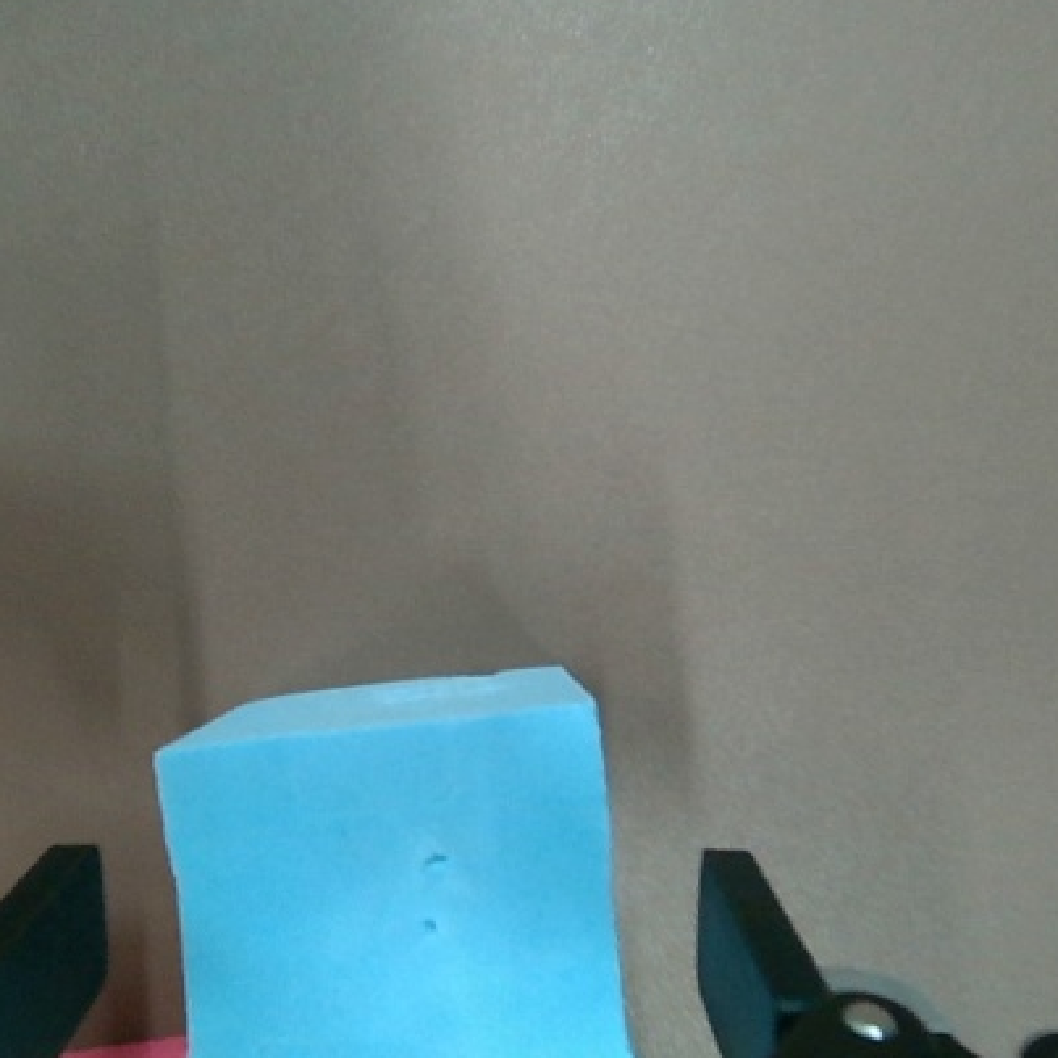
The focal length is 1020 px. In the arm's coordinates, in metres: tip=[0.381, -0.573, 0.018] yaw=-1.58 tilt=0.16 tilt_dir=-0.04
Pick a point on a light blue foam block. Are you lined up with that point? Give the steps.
Light blue foam block: pixel (389, 851)
Where the gripper would land: (401, 907)
Gap right in the picture ≈ 0.001 m
Gap up in the picture ≈ 0.016 m
Picture right, in the arm's axes = (cos(yaw), sin(yaw)) = (cos(-1.58), sin(-1.58)) = (-0.009, -1.000)
Picture up, in the arm's axes = (-sin(yaw), cos(yaw)) = (1.000, -0.009)
Move = gap right * picture right + gap up * picture up = 0.001 * (-0.009, -1.000) + 0.016 * (1.000, -0.009) = (0.016, -0.001) m
New position = tip + move = (0.381, -0.573) + (0.016, -0.001) = (0.397, -0.574) m
Length of the move = sqrt(0.016^2 + (-0.001)^2) = 0.016 m
Lined up (within 0.02 m)? 0.016 < 0.02, so yes
